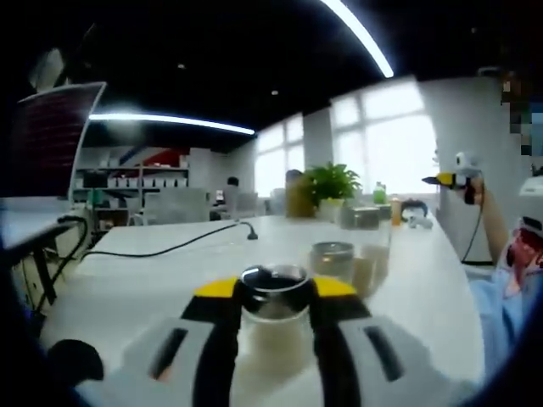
> how much deeper in the frame is pixel (427, 188) than pixel (176, 195)
In feet, please. Just the number.
1.1
> Tell me the distance between pixel (427, 188) and pixel (176, 195). In feet, please. Just the number.
9.4
> Pixel (228, 234): less than 1 ft from camera? Write 1 for yes and 0 for no.
0
> Report the point-to-point distance between pixel (408, 254) and pixel (327, 54). In feet, please. Just the number.
8.5
> How much distance separates the camera from pixel (221, 117) (feet)? Just the number.
11.5
> How far is pixel (327, 54) beyond pixel (408, 254) as seen from the camera (feet)? Just the number.
4.6
